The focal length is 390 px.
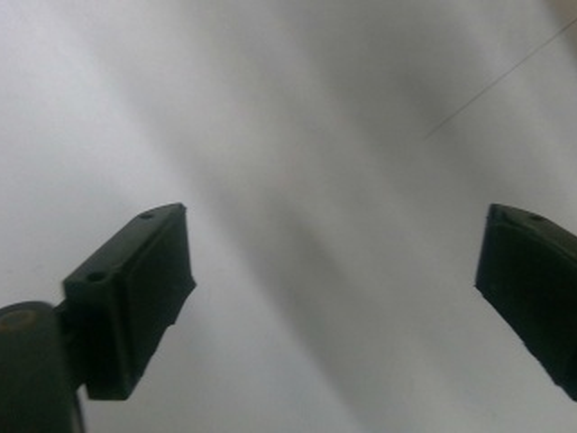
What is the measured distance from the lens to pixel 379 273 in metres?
0.16

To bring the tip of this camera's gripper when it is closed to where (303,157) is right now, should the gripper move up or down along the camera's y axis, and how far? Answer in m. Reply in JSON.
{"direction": "up", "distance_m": 0.029}

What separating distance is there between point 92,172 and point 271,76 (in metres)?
0.08

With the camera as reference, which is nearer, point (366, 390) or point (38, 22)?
point (38, 22)

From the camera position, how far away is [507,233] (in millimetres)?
87

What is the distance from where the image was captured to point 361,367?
163 mm

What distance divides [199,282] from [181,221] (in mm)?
64

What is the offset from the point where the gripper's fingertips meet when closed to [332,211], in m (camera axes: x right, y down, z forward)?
(0.005, -0.008, 0.043)

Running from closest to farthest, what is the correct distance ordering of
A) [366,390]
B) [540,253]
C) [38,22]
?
[540,253] → [38,22] → [366,390]

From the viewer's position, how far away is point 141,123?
14.8 centimetres

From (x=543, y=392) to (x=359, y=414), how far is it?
8.2 cm

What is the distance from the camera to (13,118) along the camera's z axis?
145 mm

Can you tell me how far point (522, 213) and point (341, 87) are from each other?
8.5 cm

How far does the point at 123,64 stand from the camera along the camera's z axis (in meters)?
0.14

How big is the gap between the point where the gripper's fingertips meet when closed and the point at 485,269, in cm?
4.1

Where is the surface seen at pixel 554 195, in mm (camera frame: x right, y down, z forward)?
(110, -9, 158)

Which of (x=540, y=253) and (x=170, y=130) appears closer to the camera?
(x=540, y=253)

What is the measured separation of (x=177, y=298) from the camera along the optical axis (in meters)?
0.10

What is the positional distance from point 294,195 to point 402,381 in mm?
91

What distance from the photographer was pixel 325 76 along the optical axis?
0.490 feet

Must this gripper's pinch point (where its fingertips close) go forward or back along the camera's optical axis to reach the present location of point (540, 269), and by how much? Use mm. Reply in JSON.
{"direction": "back", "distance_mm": 34}

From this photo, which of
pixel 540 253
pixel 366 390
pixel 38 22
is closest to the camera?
pixel 540 253

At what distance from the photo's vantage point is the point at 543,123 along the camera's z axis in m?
0.15

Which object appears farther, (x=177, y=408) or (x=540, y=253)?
(x=177, y=408)

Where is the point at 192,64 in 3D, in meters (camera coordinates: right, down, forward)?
(-0.036, -0.057, 0.147)

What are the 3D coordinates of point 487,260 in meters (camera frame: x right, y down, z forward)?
(0.050, 0.011, 0.096)

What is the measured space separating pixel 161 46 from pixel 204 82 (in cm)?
2.0
